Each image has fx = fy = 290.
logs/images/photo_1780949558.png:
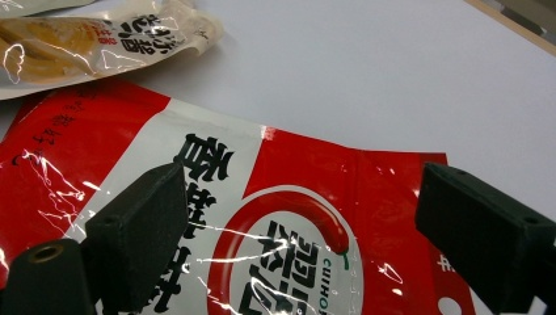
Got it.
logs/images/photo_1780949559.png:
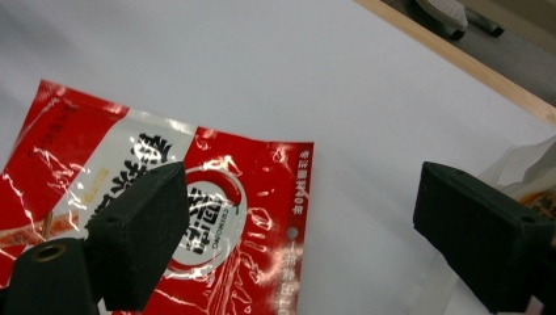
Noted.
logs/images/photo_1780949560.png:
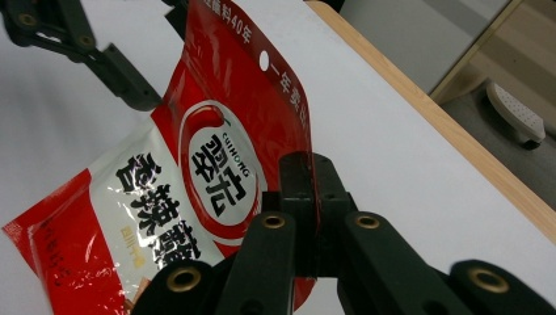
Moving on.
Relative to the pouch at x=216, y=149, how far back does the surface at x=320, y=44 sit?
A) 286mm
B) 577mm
A
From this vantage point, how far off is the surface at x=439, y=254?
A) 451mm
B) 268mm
B
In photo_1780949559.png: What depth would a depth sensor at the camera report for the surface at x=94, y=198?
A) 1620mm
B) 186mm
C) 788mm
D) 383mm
B
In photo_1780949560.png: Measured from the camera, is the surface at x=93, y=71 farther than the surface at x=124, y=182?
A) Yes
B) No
B
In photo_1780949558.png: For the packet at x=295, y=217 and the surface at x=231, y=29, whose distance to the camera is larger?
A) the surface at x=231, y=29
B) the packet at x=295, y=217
A
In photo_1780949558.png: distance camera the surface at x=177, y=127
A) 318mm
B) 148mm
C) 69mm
B
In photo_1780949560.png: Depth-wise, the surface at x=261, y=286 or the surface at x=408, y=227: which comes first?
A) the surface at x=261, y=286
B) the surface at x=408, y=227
A
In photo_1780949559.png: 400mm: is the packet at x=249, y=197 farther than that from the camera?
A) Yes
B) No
B
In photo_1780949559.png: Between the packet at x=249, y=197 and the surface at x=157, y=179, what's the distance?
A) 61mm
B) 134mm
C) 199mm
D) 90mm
B
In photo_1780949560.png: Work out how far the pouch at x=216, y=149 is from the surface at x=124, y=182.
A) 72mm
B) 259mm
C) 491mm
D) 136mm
A
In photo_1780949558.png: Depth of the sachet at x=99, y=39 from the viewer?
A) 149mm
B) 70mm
A
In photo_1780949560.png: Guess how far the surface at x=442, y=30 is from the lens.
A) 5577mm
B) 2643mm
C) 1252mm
C
